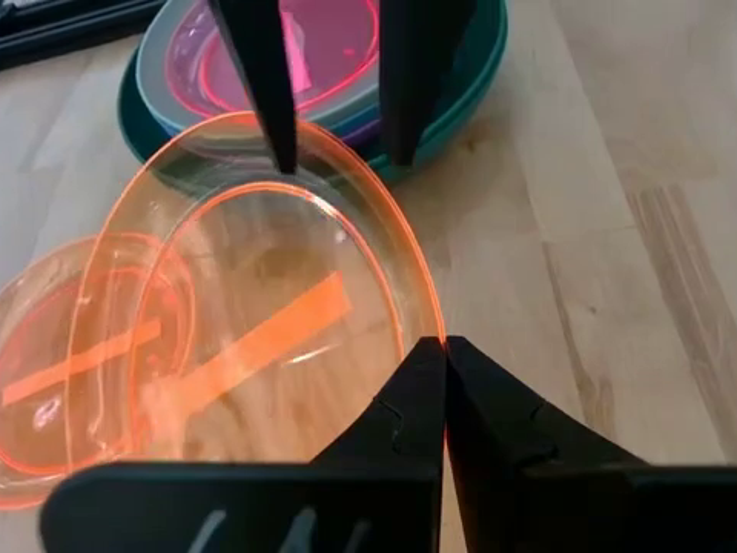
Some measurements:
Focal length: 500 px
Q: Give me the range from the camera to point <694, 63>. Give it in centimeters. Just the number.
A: 28.0
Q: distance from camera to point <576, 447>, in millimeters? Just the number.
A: 59
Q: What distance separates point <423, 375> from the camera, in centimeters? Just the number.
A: 8.4
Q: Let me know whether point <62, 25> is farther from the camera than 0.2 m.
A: yes
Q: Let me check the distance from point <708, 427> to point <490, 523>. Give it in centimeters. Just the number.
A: 16.4
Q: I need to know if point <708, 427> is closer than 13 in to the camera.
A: yes
